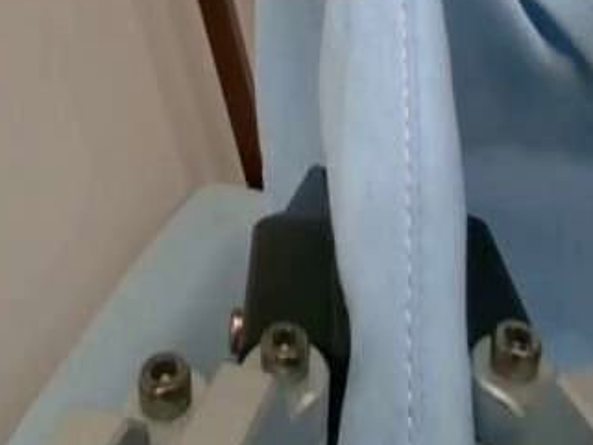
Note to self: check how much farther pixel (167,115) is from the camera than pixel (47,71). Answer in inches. 8.0
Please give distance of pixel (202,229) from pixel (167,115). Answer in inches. 7.3
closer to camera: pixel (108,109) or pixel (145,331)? pixel (145,331)
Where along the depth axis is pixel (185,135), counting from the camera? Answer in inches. 34.8
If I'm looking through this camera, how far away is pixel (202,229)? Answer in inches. 28.5
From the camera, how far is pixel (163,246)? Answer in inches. 27.5
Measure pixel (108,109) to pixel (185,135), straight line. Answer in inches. 6.5
